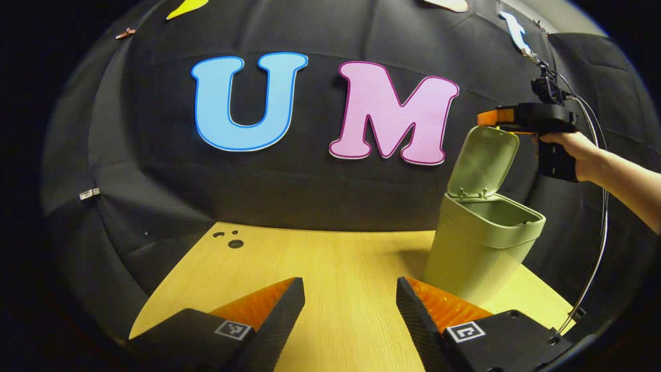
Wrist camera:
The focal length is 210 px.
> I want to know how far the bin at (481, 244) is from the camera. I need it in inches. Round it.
11 in
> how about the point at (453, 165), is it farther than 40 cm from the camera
yes
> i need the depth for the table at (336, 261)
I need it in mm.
557 mm
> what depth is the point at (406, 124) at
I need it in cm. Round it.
52 cm
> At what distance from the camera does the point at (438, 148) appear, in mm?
550 mm
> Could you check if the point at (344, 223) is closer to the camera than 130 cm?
yes
